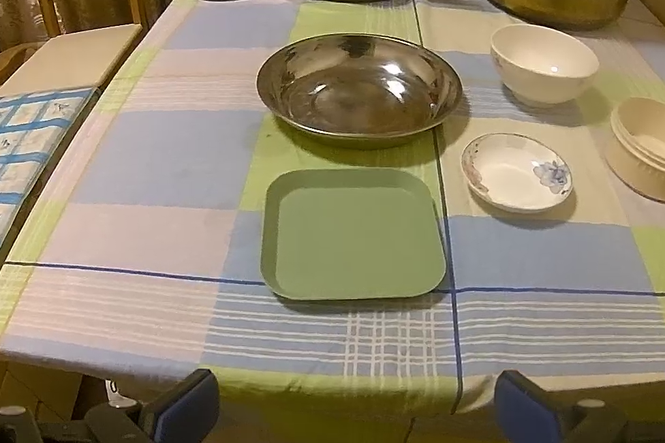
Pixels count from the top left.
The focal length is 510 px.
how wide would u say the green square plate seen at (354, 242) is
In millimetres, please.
145 mm.

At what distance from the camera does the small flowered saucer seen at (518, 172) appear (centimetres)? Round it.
46 cm.

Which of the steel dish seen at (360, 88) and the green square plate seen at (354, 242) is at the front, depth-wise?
The green square plate.

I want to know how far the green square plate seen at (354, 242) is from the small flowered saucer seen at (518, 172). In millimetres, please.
179 mm.

